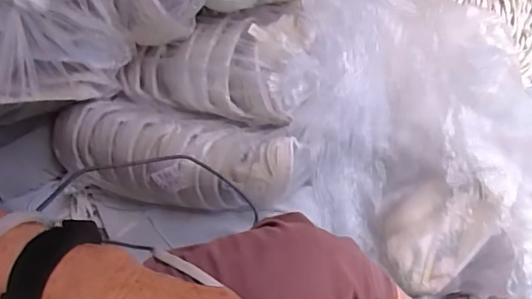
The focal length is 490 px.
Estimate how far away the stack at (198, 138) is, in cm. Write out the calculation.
Endpoints: (52, 140), (300, 183)
Physical size ≈ 38.2 cm
Size in pixels = √((300 - 52)² + (183 - 140)²) = 252 px
Depth = focal length · physical size / size in pixels = 490 · 38.2 / 252 = 74.3 cm
